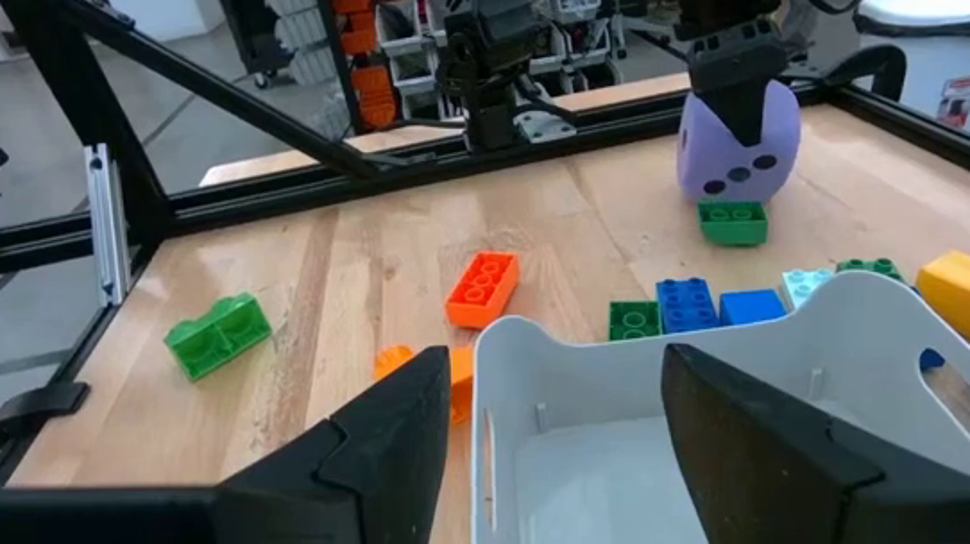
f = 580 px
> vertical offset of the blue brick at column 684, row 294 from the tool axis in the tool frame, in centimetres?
down 8.3
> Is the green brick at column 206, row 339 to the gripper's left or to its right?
left
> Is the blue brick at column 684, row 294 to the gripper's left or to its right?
right
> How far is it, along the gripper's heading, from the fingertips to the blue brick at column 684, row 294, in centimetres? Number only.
22.7
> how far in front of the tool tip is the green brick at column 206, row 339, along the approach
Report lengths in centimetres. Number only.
25.9
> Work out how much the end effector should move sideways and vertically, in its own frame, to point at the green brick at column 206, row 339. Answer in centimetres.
left 21.3 / down 13.0
